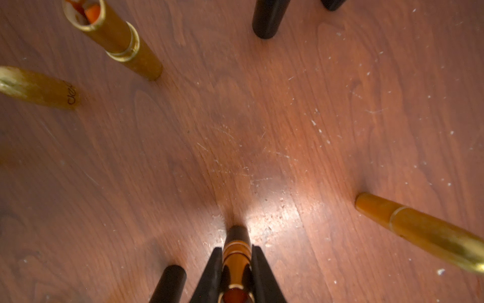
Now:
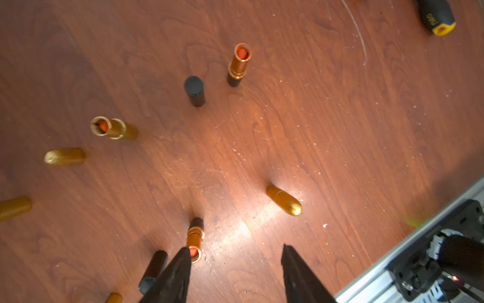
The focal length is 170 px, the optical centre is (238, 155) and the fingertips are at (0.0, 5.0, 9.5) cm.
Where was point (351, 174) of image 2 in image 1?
out of view
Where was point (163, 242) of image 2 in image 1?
[181, 253]
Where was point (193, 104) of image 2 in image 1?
[258, 34]
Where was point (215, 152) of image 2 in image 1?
[281, 122]
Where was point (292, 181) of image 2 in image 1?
[400, 190]
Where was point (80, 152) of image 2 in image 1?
[67, 89]
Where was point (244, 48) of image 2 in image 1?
out of view
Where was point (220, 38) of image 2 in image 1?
out of view
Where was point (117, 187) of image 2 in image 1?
[121, 156]
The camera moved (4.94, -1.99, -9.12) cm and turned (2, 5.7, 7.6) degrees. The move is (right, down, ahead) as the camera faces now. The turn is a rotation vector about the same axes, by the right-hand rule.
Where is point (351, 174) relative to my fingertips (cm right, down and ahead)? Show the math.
In image 1: out of view, so can't triangulate
Estimated depth ~ 26.8 cm
Right of the camera ~ 17.8 cm
Down from the camera ~ 2.7 cm
Offset = (right, down, depth) - fingertips = (17.8, 2.7, 26.8) - (0.0, 5.0, 9.5) = (17.8, -2.3, 17.3) cm
Between the fingers? no
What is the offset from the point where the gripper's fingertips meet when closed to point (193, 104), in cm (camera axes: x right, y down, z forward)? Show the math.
In image 1: (258, 34)
Lens distortion: small
Without the rotation = (258, 34) rotated by (-2, -5.7, -7.6) degrees = (225, 43)
Disparity in y = 43 - 104 = -61 px
Pixels from centre = 43 - 155 = -112 px
Depth = (focal length * move down - pixels from centre * move ahead) / disparity = (170 * (-1.99) - (-112) * (-9.12)) / (-61) = (-338.3 - 1021.44) / (-61) = -1359.74 / (-61) = 22.3 cm
Right of the camera ~ -5.9 cm
Down from the camera ~ -6.2 cm
Offset = (right, down, depth) - fingertips = (-5.9, -6.2, 22.3) - (0.0, 5.0, 9.5) = (-5.9, -11.2, 12.8) cm
Between the fingers? no
